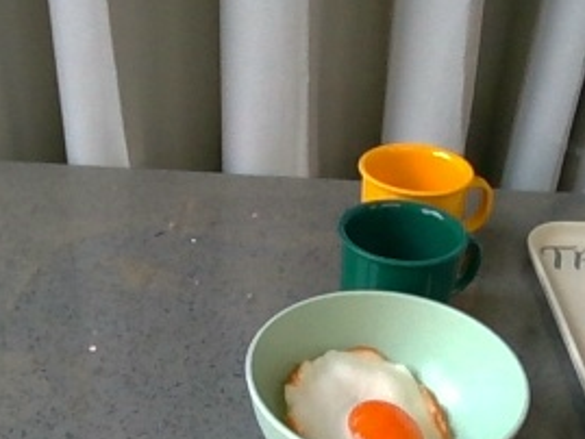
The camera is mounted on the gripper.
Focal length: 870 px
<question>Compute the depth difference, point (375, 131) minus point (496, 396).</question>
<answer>The offset in depth of point (375, 131) relative to point (496, 396) is 311 mm.</answer>
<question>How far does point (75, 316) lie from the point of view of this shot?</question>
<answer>Point (75, 316) lies at roughly 533 mm from the camera.</answer>
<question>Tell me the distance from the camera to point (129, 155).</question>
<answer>Looking through the camera, point (129, 155) is about 713 mm away.</answer>
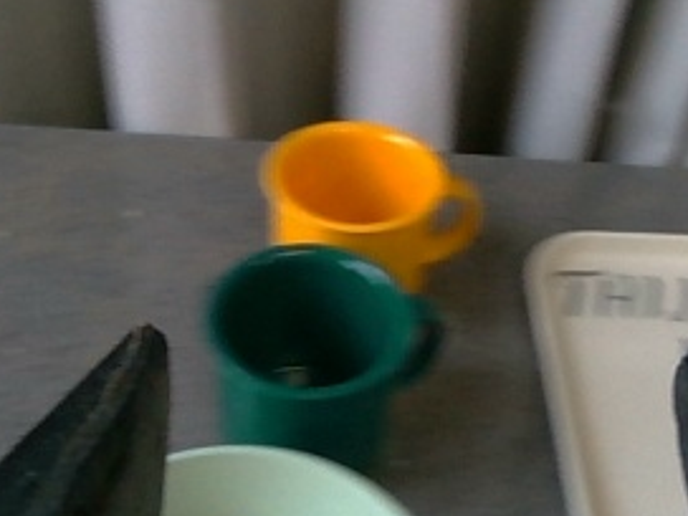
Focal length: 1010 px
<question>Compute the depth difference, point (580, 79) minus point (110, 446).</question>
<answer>The offset in depth of point (580, 79) relative to point (110, 446) is 453 mm.</answer>
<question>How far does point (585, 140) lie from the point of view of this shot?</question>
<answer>Point (585, 140) lies at roughly 569 mm from the camera.</answer>
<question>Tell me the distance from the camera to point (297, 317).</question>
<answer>Looking through the camera, point (297, 317) is about 398 mm away.</answer>
